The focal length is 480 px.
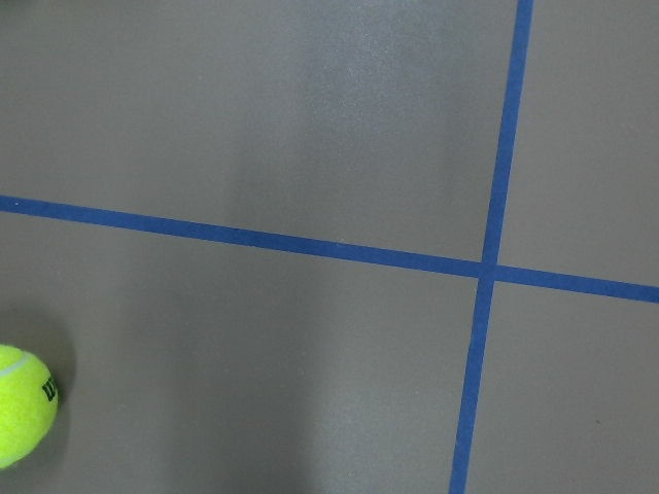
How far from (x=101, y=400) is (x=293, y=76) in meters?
0.244

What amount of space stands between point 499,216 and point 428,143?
66 mm

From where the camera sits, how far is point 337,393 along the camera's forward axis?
0.306 metres

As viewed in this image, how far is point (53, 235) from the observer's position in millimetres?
308

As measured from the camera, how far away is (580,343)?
0.305 meters

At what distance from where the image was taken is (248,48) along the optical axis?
12.14 inches

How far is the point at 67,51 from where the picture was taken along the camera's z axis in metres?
0.309

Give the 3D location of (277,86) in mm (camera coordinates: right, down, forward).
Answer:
(-34, -103, 308)

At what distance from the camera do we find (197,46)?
30.9cm

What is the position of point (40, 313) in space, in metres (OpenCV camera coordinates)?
(-0.187, 0.044, 0.306)

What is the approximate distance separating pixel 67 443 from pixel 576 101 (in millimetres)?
395

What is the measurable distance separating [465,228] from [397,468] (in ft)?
0.526

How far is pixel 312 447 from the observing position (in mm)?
305

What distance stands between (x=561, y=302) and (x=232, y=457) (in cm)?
23.4

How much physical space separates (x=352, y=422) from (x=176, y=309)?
0.442 feet

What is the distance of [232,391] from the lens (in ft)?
1.004

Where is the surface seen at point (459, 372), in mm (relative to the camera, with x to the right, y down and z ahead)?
(84, 82, 305)

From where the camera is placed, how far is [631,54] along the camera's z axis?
306mm
